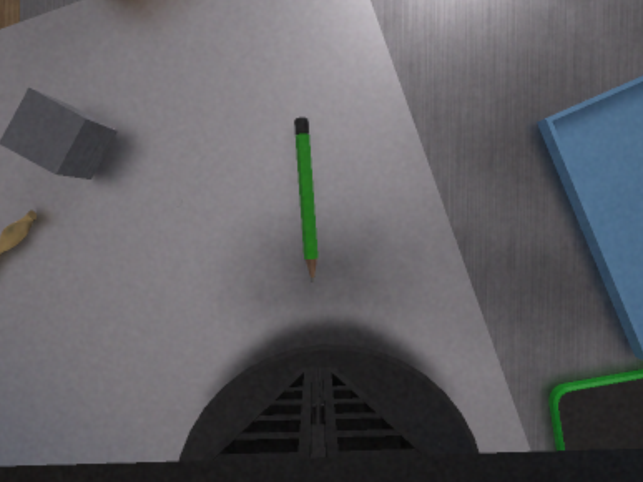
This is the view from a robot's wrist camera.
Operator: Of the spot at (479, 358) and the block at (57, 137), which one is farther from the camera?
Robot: The spot at (479, 358).
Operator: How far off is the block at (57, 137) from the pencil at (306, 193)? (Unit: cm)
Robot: 13.2 centimetres.
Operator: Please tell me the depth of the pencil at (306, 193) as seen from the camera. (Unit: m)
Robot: 0.242 metres.
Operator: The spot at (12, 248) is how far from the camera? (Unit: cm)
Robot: 25.4 centimetres.
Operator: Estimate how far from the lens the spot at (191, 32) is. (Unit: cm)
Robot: 24.4 centimetres.
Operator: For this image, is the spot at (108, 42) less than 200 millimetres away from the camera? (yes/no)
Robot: No.
